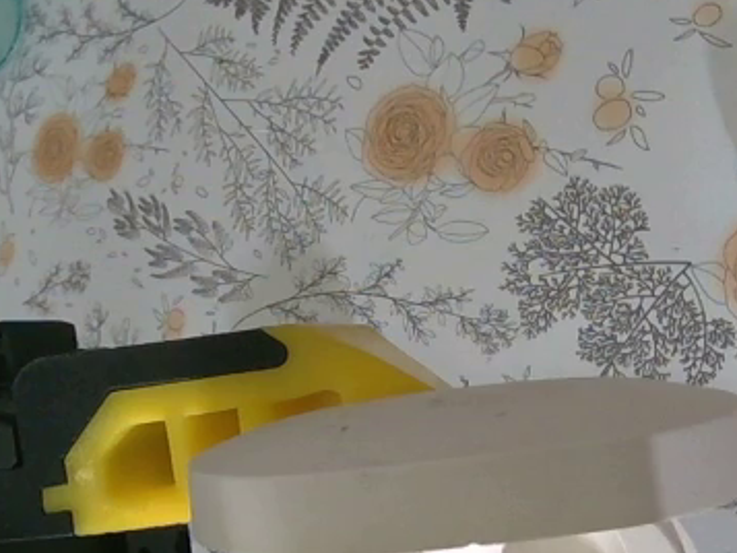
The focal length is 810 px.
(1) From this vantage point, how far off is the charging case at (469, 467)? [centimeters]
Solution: roughly 6.9 centimeters
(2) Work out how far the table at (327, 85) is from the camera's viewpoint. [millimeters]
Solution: roughly 356 millimeters
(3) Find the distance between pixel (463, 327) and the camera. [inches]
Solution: roughly 12.1 inches
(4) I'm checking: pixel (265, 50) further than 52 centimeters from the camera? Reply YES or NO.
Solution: NO
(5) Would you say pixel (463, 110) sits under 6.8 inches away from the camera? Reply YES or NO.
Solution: NO
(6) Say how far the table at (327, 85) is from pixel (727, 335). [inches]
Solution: roughly 7.5 inches
